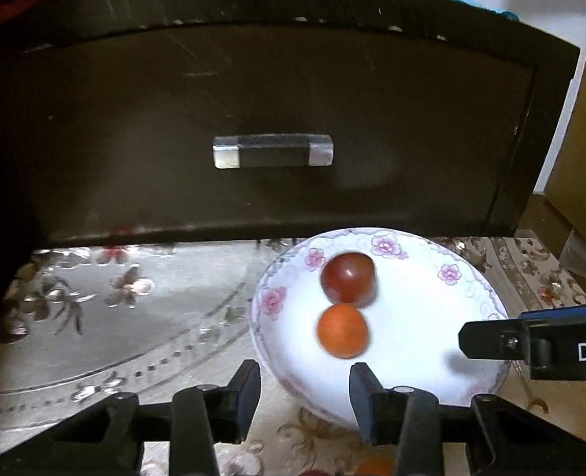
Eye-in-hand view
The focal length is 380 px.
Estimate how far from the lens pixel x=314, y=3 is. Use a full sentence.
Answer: Pixel x=314, y=3 is at a depth of 22.7 cm.
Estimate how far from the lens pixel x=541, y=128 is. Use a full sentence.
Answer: Pixel x=541, y=128 is at a depth of 29.6 cm.
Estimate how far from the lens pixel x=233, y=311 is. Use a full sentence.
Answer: Pixel x=233, y=311 is at a depth of 28.1 cm.
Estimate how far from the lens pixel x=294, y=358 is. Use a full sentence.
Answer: Pixel x=294, y=358 is at a depth of 23.5 cm.
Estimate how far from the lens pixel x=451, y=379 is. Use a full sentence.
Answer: Pixel x=451, y=379 is at a depth of 22.6 cm.
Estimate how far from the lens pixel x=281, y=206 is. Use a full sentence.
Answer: Pixel x=281, y=206 is at a depth of 33.1 cm.
